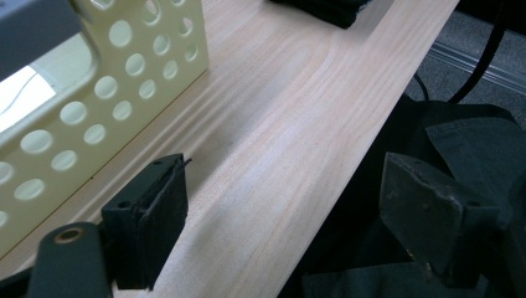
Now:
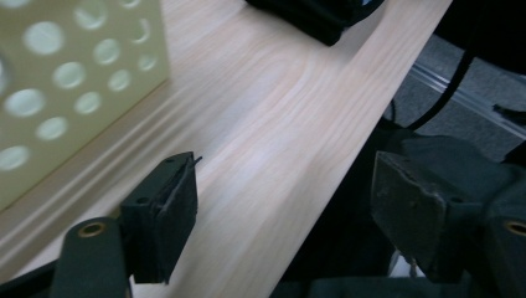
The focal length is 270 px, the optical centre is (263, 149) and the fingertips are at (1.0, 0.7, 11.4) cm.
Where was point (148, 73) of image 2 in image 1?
[192, 63]
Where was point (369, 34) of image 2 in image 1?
[385, 12]
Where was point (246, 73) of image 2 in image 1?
[275, 59]
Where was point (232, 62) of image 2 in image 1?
[262, 51]
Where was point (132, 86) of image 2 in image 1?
[180, 74]
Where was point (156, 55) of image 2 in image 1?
[197, 47]
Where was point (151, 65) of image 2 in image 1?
[194, 56]
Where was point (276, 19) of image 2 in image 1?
[296, 11]
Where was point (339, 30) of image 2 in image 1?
[354, 11]
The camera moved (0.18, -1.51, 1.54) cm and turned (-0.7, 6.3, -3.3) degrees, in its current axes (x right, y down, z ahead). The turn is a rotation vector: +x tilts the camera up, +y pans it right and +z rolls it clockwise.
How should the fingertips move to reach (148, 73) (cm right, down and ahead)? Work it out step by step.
Same point in image 1: (192, 63)
Lens distortion: small
Without the rotation = (192, 63) rotated by (0.7, -6.3, 3.3) degrees = (164, 51)
Parallax in y = 51 − 73 = -22 px
Pixels from centre = 51 − 149 = -98 px
Depth = (focal length × move down − pixels from centre × move ahead) / parallax = (270 × (-1.51) − (-98) × 1.54) / (-22) = (-407.7 − (-150.92)) / (-22) = -256.78 / (-22) = 11.7 cm
Right of the camera = (x − centre x) × depth / focal length = (148 − 263) × 11.7 / 270 = -5.0 cm
Down from the camera = (y − centre y) × depth / focal length = (73 − 149) × 11.7 / 270 = -3.3 cm
Offset = (right, down, depth) − fingertips = (-5.0, -3.3, 11.7) − (1.0, 0.7, 11.4) = (-6.0, -4.0, 0.3) cm
Would closing now pinch that exact spot? no
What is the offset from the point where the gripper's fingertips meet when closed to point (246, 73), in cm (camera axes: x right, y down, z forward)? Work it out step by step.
Same point in image 1: (275, 59)
Lens distortion: small
Without the rotation = (275, 59) rotated by (0.7, -6.3, 3.3) degrees = (251, 55)
Parallax in y = 55 − 73 = -18 px
Pixels from centre = 55 − 149 = -94 px
Depth = (focal length × move down − pixels from centre × move ahead) / parallax = (270 × (-1.51) − (-94) × 1.54) / (-18) = (-407.7 − (-144.76)) / (-18) = -262.94 / (-18) = 14.6 cm
Right of the camera = (x − centre x) × depth / focal length = (246 − 263) × 14.6 / 270 = -0.9 cm
Down from the camera = (y − centre y) × depth / focal length = (73 − 149) × 14.6 / 270 = -4.1 cm
Offset = (right, down, depth) − fingertips = (-0.9, -4.1, 14.6) − (1.0, 0.7, 11.4) = (-1.9, -4.8, 3.2) cm
Would closing now pinch that exact spot? no
